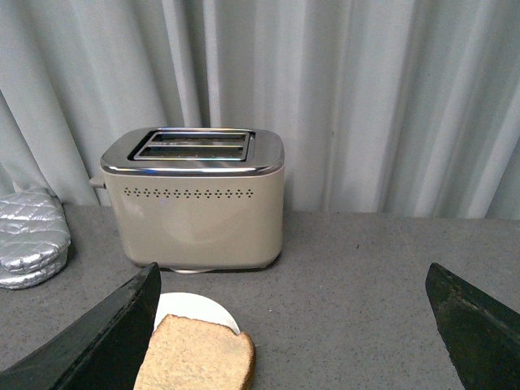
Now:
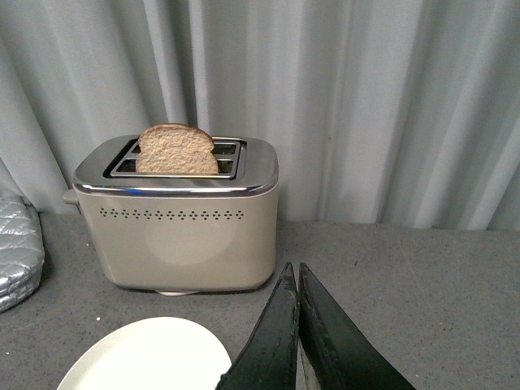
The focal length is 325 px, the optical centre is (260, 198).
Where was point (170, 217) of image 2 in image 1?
[187, 195]
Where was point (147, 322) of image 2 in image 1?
[165, 294]
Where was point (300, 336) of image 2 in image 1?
on the gripper
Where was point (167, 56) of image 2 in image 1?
[183, 56]
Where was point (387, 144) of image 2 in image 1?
[385, 135]
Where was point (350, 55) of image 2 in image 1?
[350, 54]
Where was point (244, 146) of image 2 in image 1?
[253, 136]
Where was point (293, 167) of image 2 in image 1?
[298, 159]
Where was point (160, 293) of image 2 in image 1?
[175, 271]
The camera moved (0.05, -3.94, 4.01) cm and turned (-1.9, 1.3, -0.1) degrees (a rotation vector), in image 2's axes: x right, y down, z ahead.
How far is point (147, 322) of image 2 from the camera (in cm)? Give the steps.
In image 1: (165, 294)
Lens distortion: small
Without the rotation = (165, 294) rotated by (1.9, -1.3, 0.1) degrees = (158, 283)
Shift in y = 283 − 322 = -39 px
Pixels from centre = 283 − 198 = 85 px
Depth = (focal length × move down − pixels from centre × move ahead) ÷ shift = (325 × (-3.94) − 85 × 4.01) ÷ (-39) = (-1280.5 − 340.85) ÷ (-39) = -1621.35 ÷ (-39) = 41.6 cm
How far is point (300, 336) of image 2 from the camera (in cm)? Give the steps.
In image 1: it moves with the camera, so can't triangulate
Depth by eye ≈ 8.5 cm
